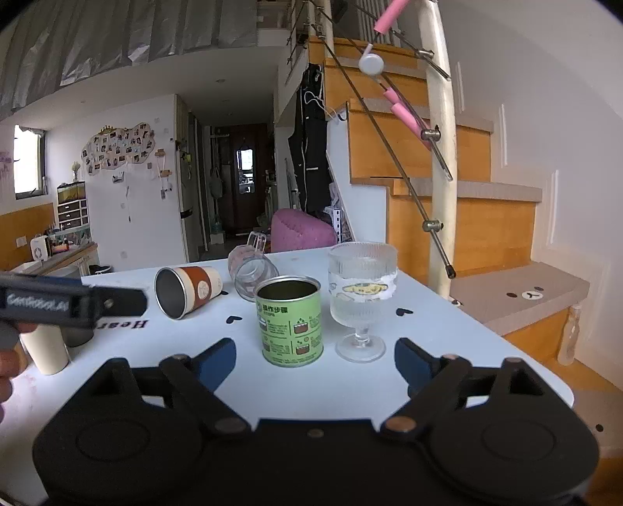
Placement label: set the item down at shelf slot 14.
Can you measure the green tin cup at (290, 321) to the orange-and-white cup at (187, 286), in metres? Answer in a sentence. From the green tin cup at (290, 321) to the orange-and-white cup at (187, 286) it is 0.208 m.
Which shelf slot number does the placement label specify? Slot 14
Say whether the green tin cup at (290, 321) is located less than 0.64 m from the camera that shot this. yep
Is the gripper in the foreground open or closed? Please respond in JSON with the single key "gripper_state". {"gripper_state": "open"}
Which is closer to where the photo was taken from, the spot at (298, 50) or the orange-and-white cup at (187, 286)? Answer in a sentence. Looking at the spot at (298, 50) and the orange-and-white cup at (187, 286), the camera sits closer to the orange-and-white cup at (187, 286).
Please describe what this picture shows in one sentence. The picture shows a white table in a home interior holding several cups, a green can and a stemmed glass, with a wooden staircase behind it and a black gripper in the foreground.
